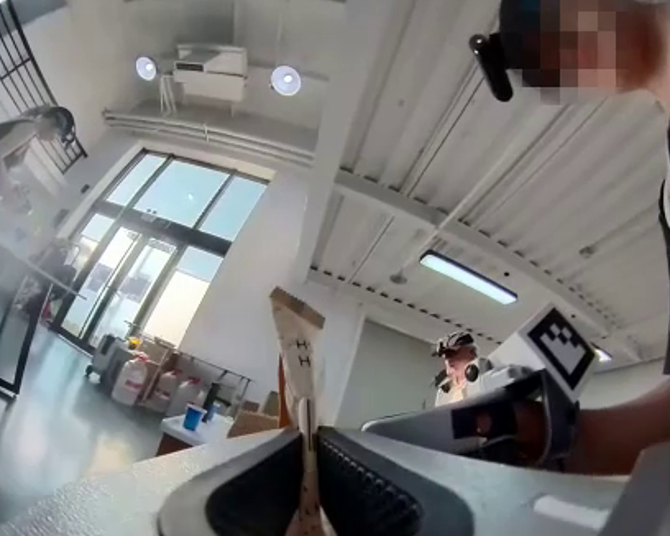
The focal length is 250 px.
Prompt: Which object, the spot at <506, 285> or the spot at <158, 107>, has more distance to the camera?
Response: spot at <158, 107>

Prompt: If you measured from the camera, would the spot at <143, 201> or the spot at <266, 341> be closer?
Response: spot at <266, 341>

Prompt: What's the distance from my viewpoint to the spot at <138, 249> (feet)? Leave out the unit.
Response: 12

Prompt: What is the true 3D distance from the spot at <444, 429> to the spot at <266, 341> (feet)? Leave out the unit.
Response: 11

